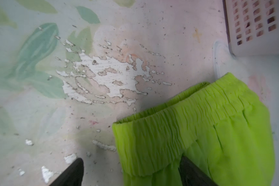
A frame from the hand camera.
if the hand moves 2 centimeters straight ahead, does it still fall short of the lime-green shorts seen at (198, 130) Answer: Yes.
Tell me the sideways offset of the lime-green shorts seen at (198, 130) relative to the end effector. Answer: Right by 9.2 centimeters.
